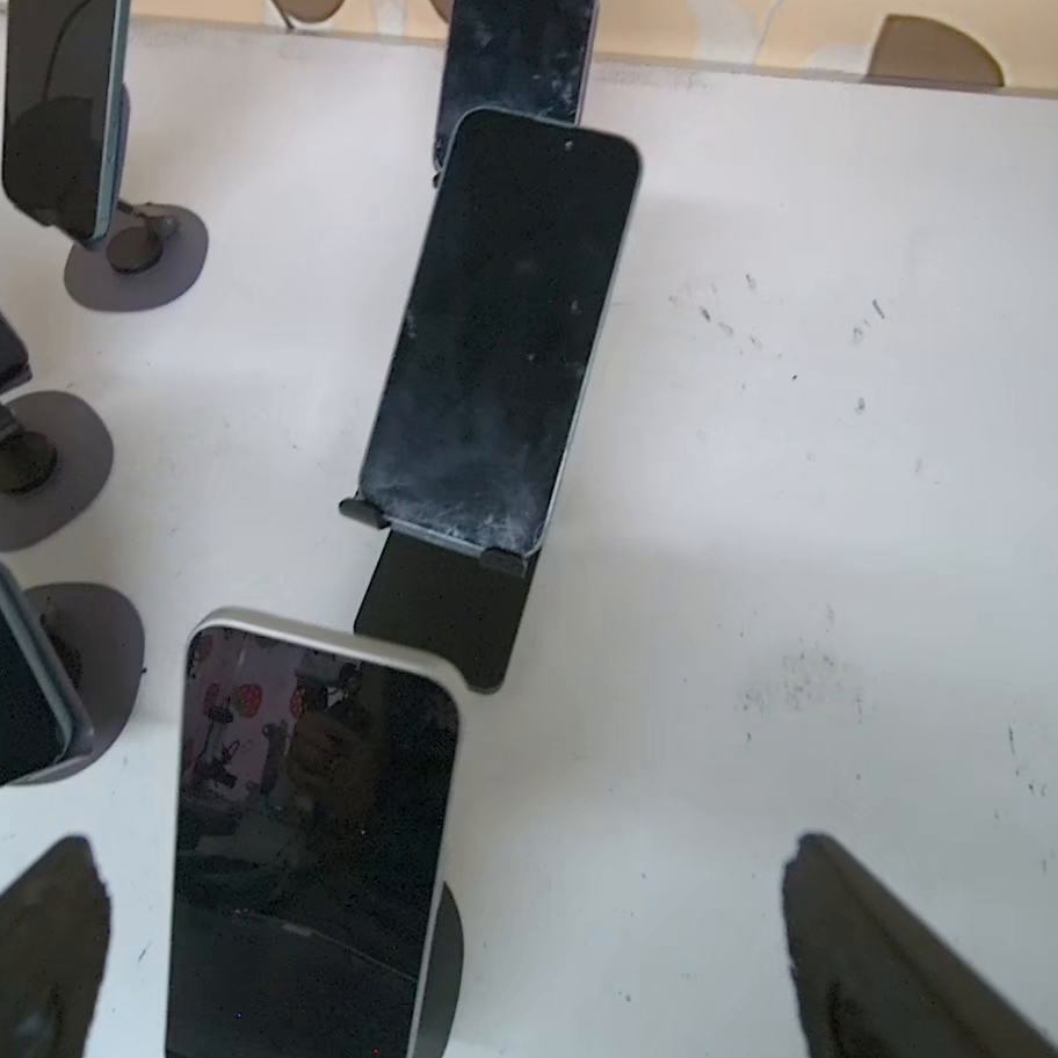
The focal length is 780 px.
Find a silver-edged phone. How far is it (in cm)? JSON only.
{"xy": [311, 867], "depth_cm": 20.1}
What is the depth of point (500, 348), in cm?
28.0
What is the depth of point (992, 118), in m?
0.525
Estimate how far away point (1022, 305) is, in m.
0.443
